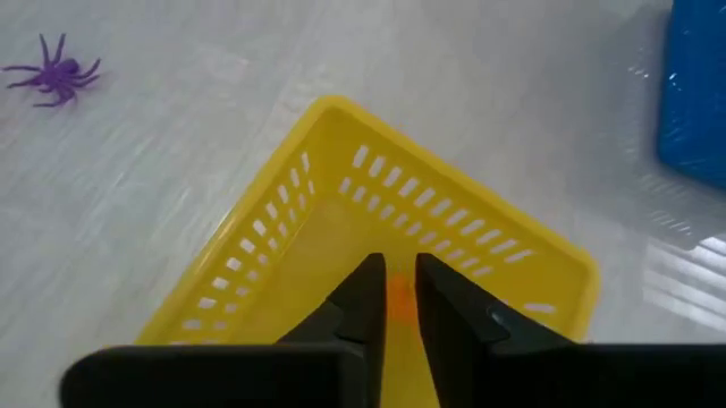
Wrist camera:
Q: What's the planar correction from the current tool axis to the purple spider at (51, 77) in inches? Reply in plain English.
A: That's 5.6 inches left and 2.2 inches up.
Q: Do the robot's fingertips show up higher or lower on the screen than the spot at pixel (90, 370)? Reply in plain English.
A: The robot's fingertips are higher in the image.
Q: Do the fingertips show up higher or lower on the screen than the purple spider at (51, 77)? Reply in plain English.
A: In the photo, the fingertips appear lower than the purple spider at (51, 77).
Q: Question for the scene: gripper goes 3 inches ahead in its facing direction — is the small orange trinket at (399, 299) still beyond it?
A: No
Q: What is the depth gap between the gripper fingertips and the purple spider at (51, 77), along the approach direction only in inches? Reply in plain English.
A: About 2.5 inches along the axis.
